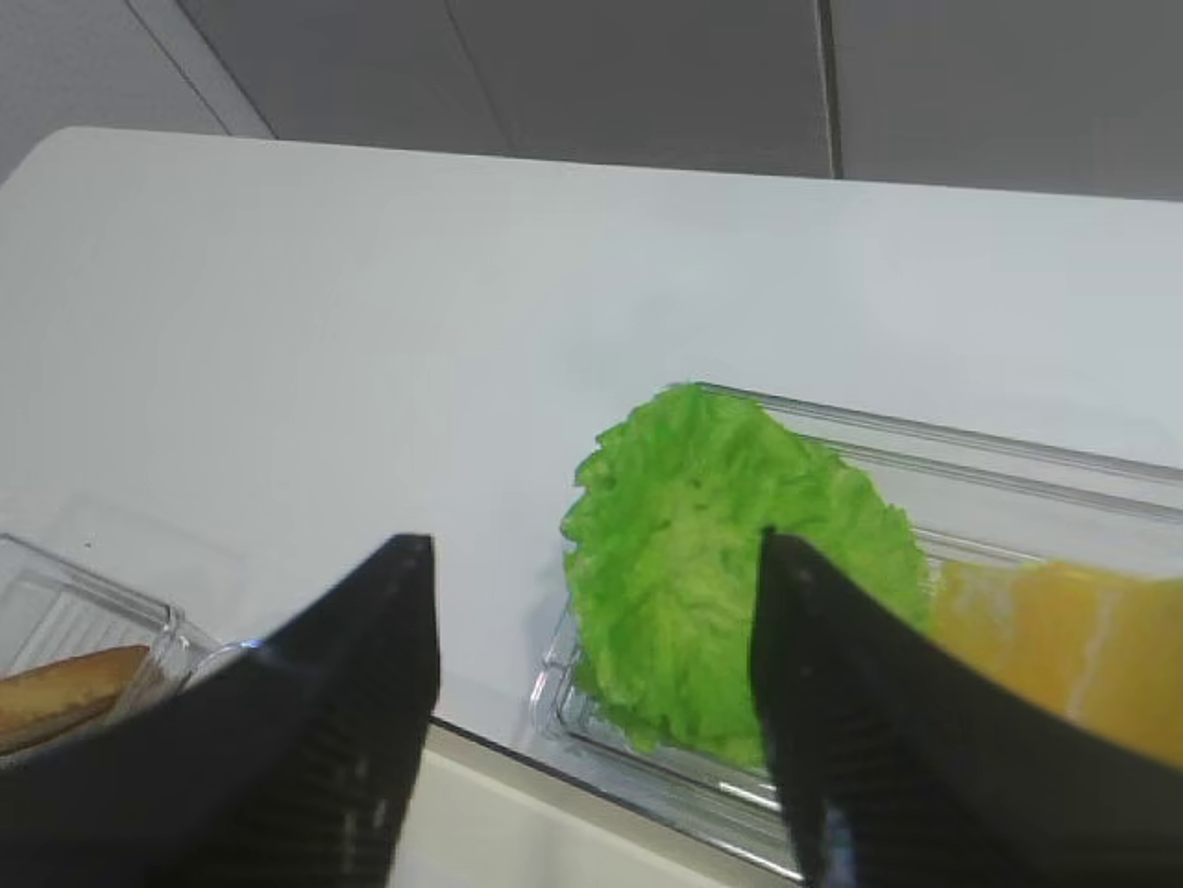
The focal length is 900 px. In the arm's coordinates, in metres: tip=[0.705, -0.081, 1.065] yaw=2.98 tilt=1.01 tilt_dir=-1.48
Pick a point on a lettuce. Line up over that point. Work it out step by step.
Lettuce: pixel (684, 481)
Spot straight below the gripper: (836, 878)
Offset right in the image ≈ -0.024 m
Offset up in the image ≈ 0.112 m
Image right, in the arm's axes = (cos(yaw), sin(yaw)) = (cos(2.98), sin(2.98)) = (-0.987, 0.161)
Image up, in the arm's axes = (-sin(yaw), cos(yaw)) = (-0.161, -0.987)
Move = offset right · image right + offset up · image up = -0.024 · (-0.987, 0.161) + 0.112 · (-0.161, -0.987) = (0.006, -0.114) m
New position = tip + move = (0.705, -0.081) + (0.006, -0.114) = (0.711, -0.195) m
Length of the move = √(0.006² + (-0.114)²) = 0.114 m
Already lined up (within 0.02 m)? 0.114 ≥ 0.02, so no
